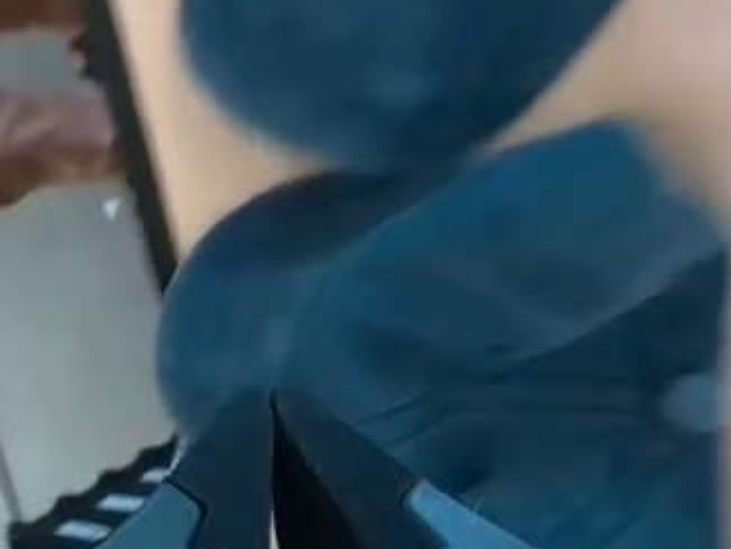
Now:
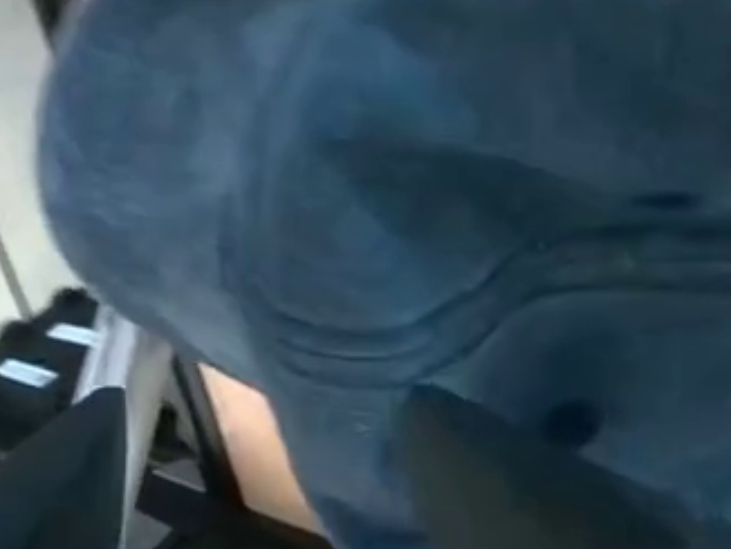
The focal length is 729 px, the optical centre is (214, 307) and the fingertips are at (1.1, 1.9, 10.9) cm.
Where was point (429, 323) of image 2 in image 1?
[386, 417]
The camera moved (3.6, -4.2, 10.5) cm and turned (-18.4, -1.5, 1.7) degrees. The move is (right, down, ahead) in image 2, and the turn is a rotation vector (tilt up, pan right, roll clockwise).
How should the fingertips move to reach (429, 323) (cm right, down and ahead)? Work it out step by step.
Same point in image 1: (386, 417)
Lens distortion: small
With the camera's turn undone = (386, 417) rotated by (18.4, 1.5, -1.7) degrees = (407, 175)
Parallax in y = 175 - 323 = -148 px
Pixels from centre = 175 - 307 = -132 px
Depth = (focal length · move down - pixels from centre · move ahead) / parallax = (729 · (-4.2) - (-132) · 10.5) / (-148) = (-3061.8 - (-1386)) / (-148) = -1675.8 / (-148) = 11.3 cm
Right of the camera = (x - centre x) · depth / focal length = (429 - 214) · 11.3 / 729 = 3.3 cm
Down from the camera = (y - centre y) · depth / focal length = (323 - 307) · 11.3 / 729 = 0.2 cm
From the fingertips = (right, down, depth) - fingertips = (3.3, 0.2, 11.3) - (1.1, 1.9, 10.9) = (2.2, -1.7, 0.4) cm
Between the fingers? maybe
